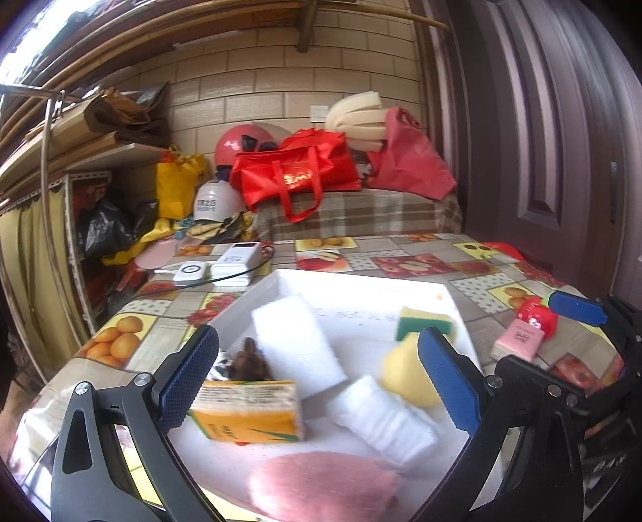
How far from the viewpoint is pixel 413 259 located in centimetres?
53.2

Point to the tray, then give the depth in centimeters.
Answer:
[361,286], 33.7 centimeters

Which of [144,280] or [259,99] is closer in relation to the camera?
[144,280]

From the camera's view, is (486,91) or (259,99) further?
(259,99)

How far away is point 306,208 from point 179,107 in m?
0.86

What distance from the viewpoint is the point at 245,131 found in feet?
2.60

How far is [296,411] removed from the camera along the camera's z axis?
0.428 feet

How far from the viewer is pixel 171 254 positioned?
74.0cm

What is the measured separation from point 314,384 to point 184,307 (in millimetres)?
257

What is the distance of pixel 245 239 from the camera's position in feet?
2.75

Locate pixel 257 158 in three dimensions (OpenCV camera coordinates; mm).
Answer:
(-197, -340, 736)

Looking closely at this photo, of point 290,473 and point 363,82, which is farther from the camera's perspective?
point 363,82

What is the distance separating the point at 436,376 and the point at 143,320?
1.197ft

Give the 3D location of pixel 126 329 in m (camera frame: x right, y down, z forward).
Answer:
(-0.265, 0.092, 0.260)

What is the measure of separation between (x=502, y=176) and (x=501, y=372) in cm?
101.6

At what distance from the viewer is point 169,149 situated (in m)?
0.77

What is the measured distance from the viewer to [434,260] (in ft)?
1.70

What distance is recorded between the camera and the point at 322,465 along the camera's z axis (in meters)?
0.09
